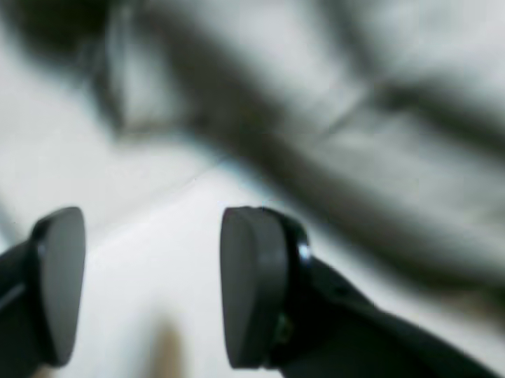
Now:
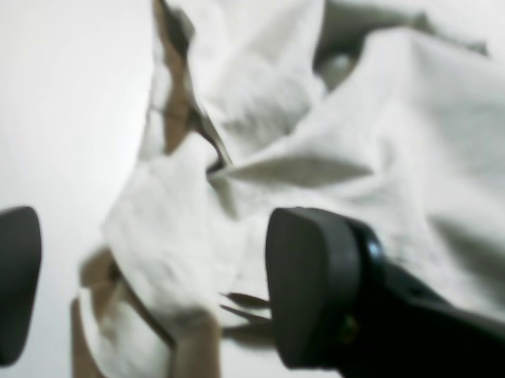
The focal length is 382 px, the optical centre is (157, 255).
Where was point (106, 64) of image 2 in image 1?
out of view
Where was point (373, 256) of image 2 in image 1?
on the gripper
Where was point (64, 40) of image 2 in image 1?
out of view
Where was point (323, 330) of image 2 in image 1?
on the gripper
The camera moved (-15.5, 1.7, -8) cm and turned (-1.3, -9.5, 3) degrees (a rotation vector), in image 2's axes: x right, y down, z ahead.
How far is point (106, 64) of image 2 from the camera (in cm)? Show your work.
Match in image 1: out of view, so can't triangulate
Depth ≈ 23.4 cm
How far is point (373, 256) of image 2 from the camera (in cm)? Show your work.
Match in image 1: it moves with the camera, so can't triangulate
Depth ≈ 7.2 cm
